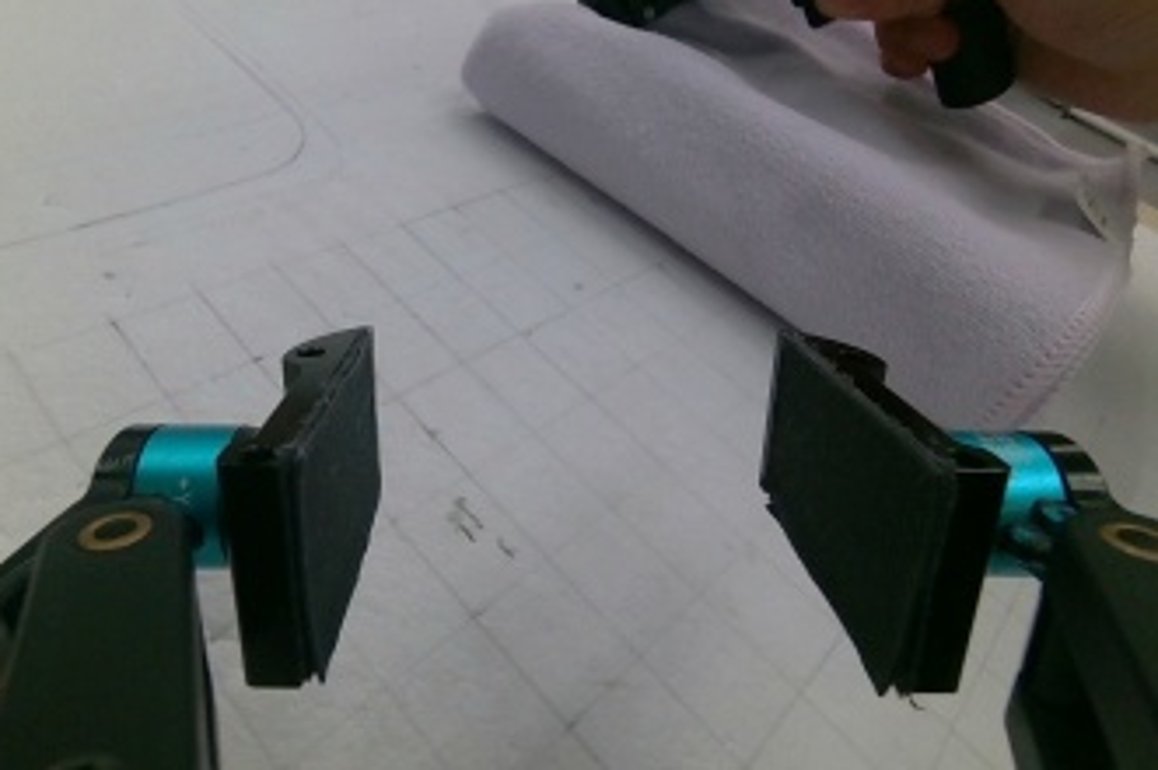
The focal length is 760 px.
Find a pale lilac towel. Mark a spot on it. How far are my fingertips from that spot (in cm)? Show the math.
Where the fingertips would meet: at (565, 400), depth ≈ 11.4 cm
Pale lilac towel: at (890, 211), depth ≈ 19.0 cm
Forward = object depth - fingertip depth = 19.0 - 11.4 = 7.6 cm
Right of the fingertips ≈ 8.8 cm
Down from the fingertips ≈ -4.2 cm
Distance = sqrt(forward^2 + right^2 + down^2) = sqrt(7.6^2 + 8.8^2 + (-4.2)^2) = 12.4 cm
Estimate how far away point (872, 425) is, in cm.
7.9
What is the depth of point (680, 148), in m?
0.216
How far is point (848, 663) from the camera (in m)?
0.148
